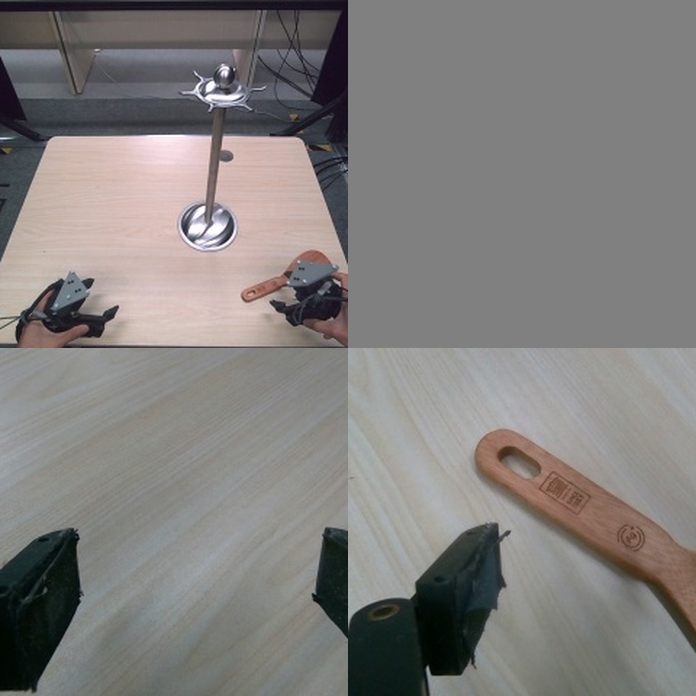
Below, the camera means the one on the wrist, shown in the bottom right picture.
Teleop here, how wide is the spatula handle at (583, 504) so I can set the jaws (cm)?
Answer:
2.4
Can you estimate how long the spatula handle at (583, 504) is (cm)?
Answer:
10.0
Quick one: depth of the spatula handle at (583, 504) (cm)?
Answer:
13.9
